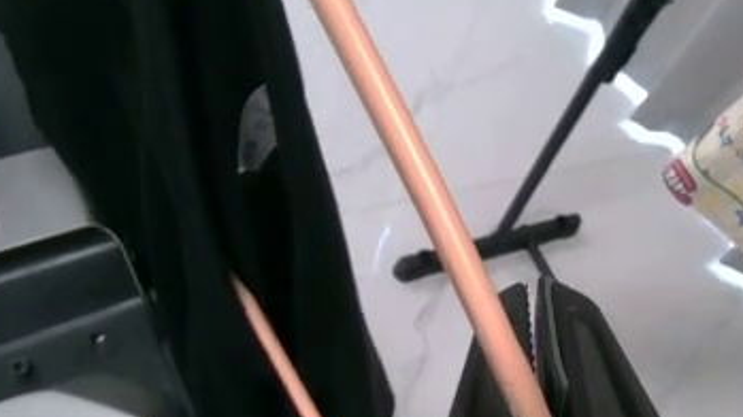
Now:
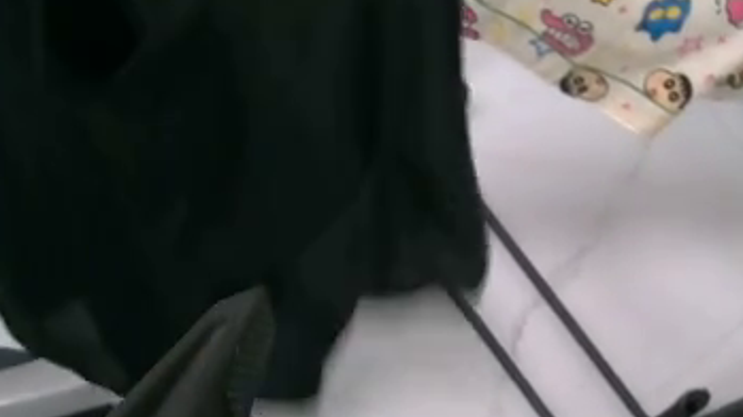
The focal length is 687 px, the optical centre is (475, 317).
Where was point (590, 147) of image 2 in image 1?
[688, 294]
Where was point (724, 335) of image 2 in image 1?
out of view
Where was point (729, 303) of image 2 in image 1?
out of view
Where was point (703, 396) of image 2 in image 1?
out of view
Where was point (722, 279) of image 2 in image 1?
out of view
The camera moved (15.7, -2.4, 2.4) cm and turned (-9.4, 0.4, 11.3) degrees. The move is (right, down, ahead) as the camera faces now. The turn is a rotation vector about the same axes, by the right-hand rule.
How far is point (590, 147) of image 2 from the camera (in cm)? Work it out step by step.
In image 1: (688, 294)
Lens distortion: small
Corrected for the turn = (688, 294) rotated by (9.4, -0.4, -11.3) degrees = (668, 138)
Parallax in x = 668 - 590 = 78 px
Pixels from centre = 668 - 475 = 193 px
Depth = (focal length × move right - pixels from centre × move ahead) / parallax = (687 × 15.7 - 193 × 2.4) / 78 = (10785.9 - 463.2) / 78 = 10322.7 / 78 = 132.3 cm
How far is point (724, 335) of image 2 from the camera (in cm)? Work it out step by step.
In image 1: out of view, so can't triangulate
Depth ≈ 125.2 cm
